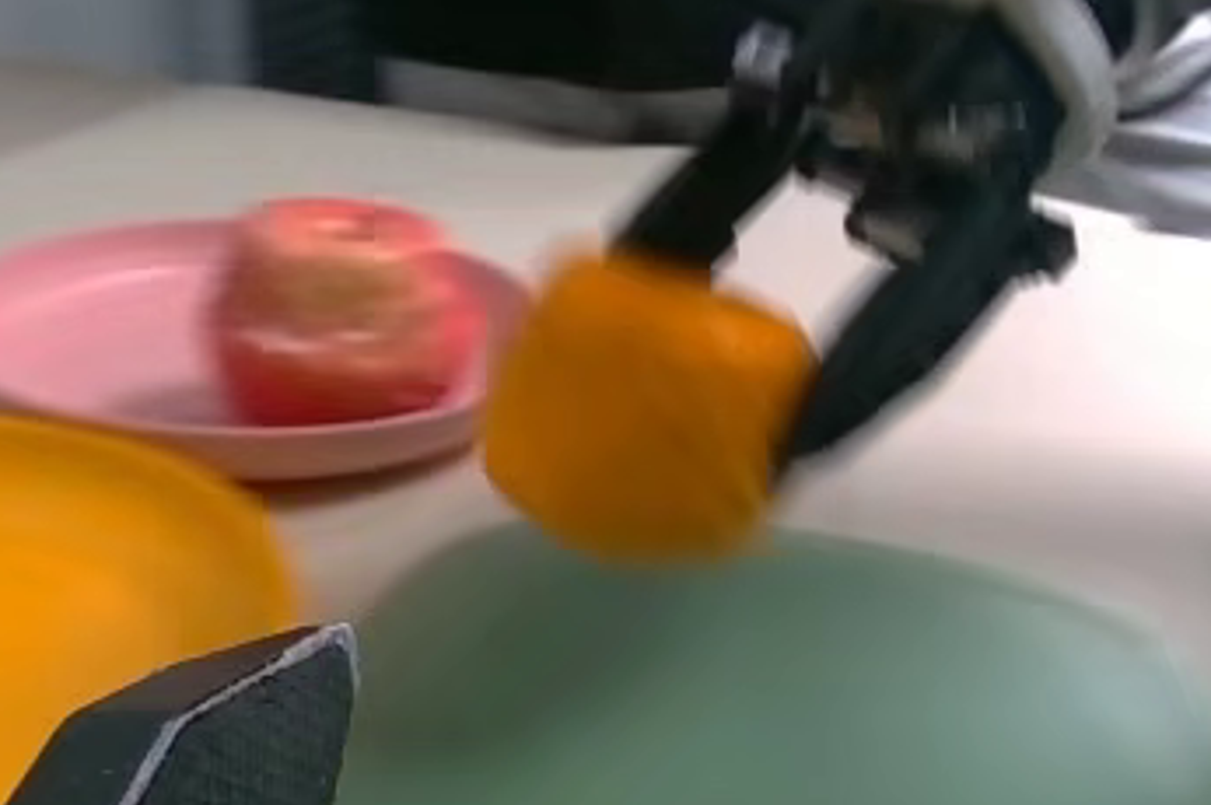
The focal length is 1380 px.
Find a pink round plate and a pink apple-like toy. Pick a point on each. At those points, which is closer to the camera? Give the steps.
Pink round plate: pixel (64, 330), depth: about 46.0 cm
Pink apple-like toy: pixel (334, 306), depth: about 38.8 cm
Depths: 38.8 < 46.0
Closer: pink apple-like toy
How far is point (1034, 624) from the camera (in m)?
0.360
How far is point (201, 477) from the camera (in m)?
0.353
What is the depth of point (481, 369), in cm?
46.1
